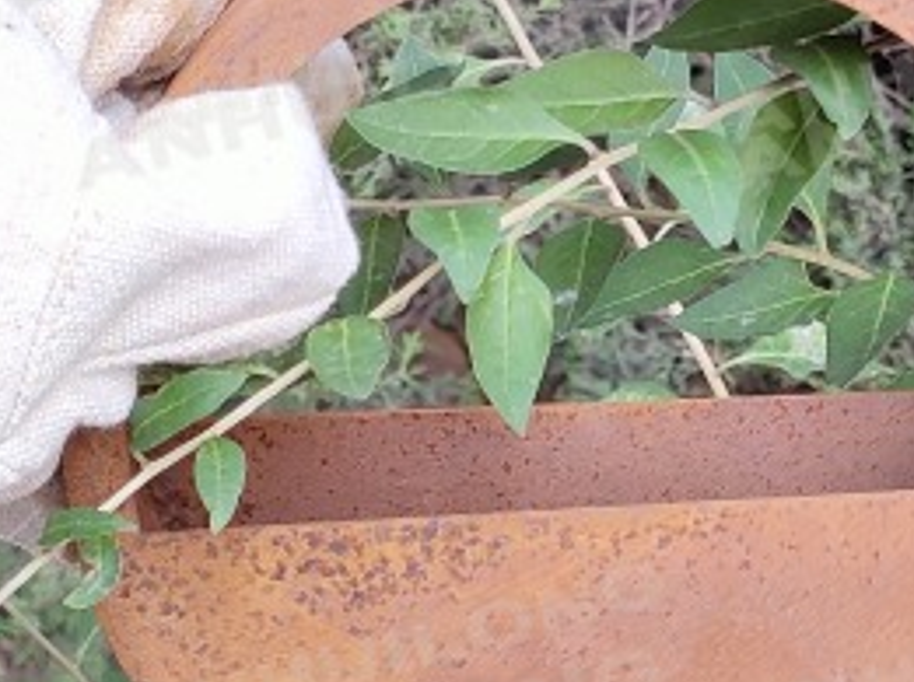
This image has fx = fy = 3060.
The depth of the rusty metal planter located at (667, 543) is 57 cm.
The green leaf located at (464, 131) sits 57 cm from the camera.
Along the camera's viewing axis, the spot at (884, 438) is 65 cm out.
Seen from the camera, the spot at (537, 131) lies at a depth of 57 cm.
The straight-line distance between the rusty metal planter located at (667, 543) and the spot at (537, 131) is 8 cm.
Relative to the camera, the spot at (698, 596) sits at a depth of 57 cm.
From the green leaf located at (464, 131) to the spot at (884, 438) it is 13 cm.
